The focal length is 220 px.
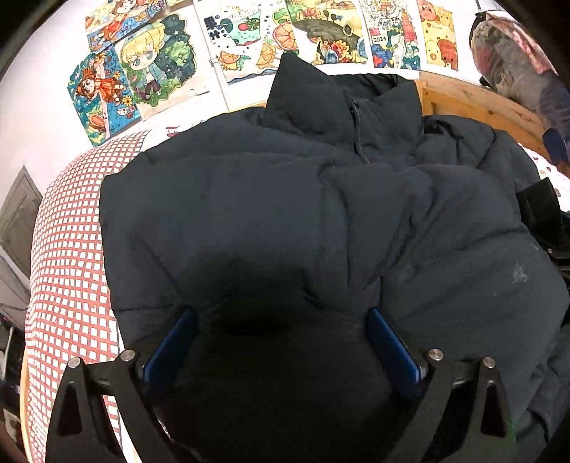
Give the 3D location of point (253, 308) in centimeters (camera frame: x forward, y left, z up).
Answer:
(11.0, 1.5, -3.2)

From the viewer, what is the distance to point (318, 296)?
0.366 feet

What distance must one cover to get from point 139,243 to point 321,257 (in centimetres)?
10.4

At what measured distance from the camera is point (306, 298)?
0.114m

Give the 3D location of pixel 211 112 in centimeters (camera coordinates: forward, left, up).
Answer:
(62.8, 24.6, 46.4)

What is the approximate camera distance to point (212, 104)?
610 mm

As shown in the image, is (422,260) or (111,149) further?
(111,149)

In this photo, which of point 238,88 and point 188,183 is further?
point 238,88

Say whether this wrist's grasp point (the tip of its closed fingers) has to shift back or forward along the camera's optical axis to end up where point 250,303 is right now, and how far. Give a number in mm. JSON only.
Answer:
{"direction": "back", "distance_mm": 19}

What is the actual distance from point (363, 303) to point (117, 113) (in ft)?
3.101

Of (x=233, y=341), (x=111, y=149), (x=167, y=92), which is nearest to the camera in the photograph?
(x=233, y=341)

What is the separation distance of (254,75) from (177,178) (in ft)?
2.233

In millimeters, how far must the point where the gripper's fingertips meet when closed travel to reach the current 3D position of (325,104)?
161

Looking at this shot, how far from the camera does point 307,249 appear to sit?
0.358 ft

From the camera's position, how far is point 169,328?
0.086 meters

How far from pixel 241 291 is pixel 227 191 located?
2.17 inches

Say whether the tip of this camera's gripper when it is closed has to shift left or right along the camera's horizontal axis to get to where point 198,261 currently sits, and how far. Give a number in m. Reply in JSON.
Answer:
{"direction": "left", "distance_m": 0.043}

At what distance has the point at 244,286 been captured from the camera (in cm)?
11.2

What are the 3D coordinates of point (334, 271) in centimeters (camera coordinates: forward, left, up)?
(11.0, -2.7, -1.3)

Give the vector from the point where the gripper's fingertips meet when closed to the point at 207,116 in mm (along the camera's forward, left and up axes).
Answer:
(507, 261, 487)

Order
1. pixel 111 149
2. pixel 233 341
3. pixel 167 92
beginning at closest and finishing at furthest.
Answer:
pixel 233 341 → pixel 111 149 → pixel 167 92

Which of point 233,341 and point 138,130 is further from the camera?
point 138,130

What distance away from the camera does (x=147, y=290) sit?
10.6 centimetres

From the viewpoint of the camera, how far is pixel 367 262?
0.359ft

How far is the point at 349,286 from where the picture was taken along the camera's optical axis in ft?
0.366
